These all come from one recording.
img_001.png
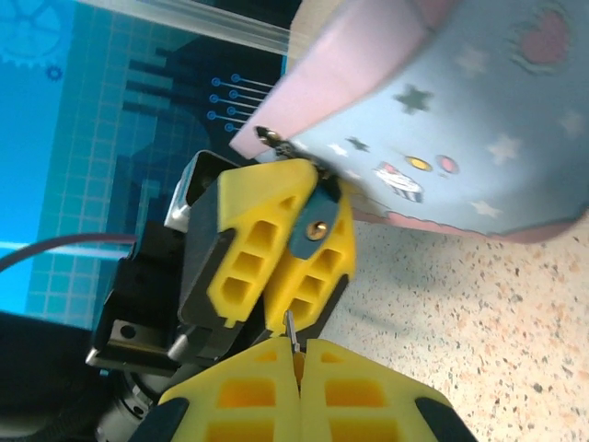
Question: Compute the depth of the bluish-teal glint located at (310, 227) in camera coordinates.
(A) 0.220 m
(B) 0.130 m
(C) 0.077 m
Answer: B

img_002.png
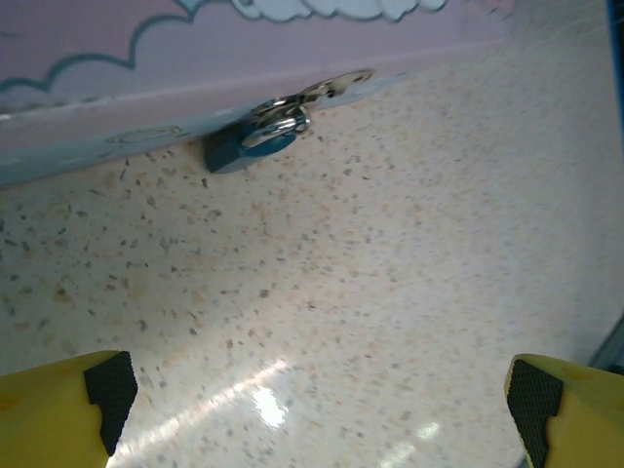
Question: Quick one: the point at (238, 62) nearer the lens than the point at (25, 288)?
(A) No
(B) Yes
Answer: B

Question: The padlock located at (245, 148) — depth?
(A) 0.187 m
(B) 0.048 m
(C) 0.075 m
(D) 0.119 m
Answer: D

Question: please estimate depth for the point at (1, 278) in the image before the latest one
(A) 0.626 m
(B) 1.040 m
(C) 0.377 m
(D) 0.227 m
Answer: A

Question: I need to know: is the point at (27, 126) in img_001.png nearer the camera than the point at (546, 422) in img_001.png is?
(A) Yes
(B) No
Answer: B

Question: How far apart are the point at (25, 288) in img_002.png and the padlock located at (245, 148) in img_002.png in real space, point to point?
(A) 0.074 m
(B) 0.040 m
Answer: A

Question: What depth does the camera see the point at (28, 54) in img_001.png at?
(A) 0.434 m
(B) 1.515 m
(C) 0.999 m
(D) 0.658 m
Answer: D

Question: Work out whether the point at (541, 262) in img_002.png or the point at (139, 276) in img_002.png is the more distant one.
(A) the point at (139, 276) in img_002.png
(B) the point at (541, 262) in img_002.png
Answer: B

